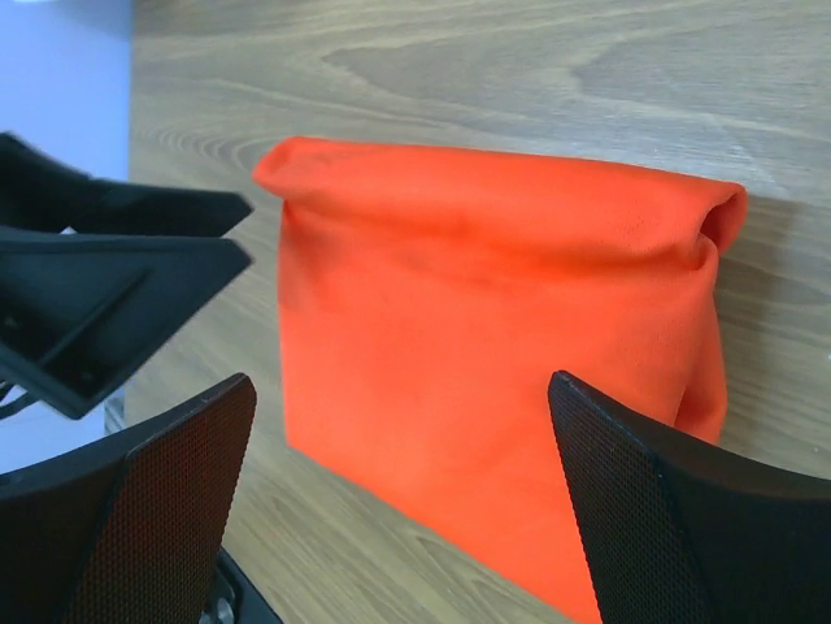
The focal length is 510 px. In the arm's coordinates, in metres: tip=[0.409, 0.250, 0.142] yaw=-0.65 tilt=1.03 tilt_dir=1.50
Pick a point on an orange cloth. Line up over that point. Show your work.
Orange cloth: at (451, 276)
Spot straight below the gripper: (545, 350)
Error right in the image ≈ -0.049 m
Error up in the image ≈ 0.032 m
Image right, in the arm's axes = (cos(yaw), sin(yaw)) = (cos(-0.65), sin(-0.65)) = (0.796, -0.605)
Image up, in the arm's axes = (-sin(yaw), cos(yaw)) = (0.605, 0.796)
Move = error right × image right + error up × image up = -0.049 × (0.796, -0.605) + 0.032 × (0.605, 0.796) = (-0.020, 0.055) m
Target = tip + move = (0.409, 0.250) + (-0.020, 0.055) = (0.389, 0.305) m
Length of the move = √((-0.020)² + 0.055²) = 0.059 m
Lined up before moving (within 0.02 m)? 0.059 ≥ 0.02, so no
